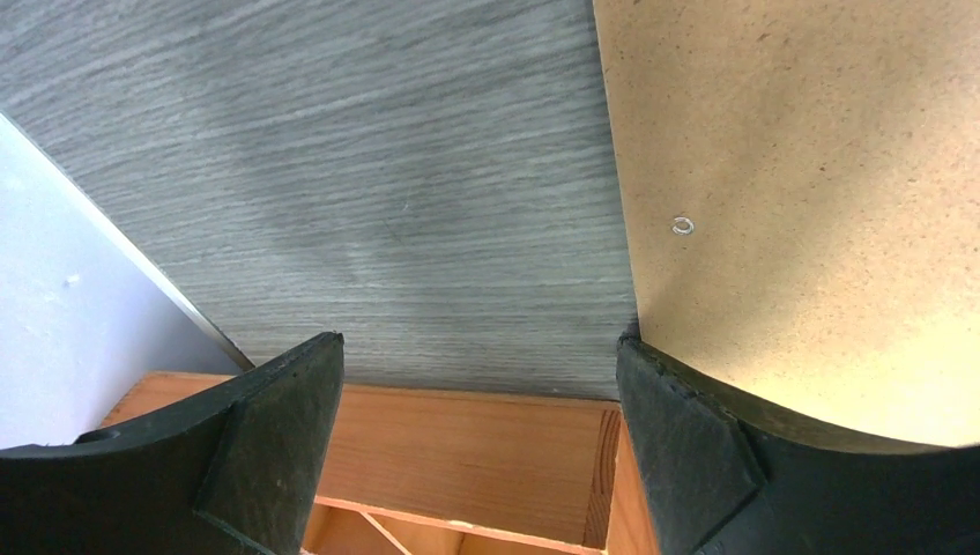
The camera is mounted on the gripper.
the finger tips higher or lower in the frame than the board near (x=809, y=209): lower
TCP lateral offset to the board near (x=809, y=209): right by 2.7 in
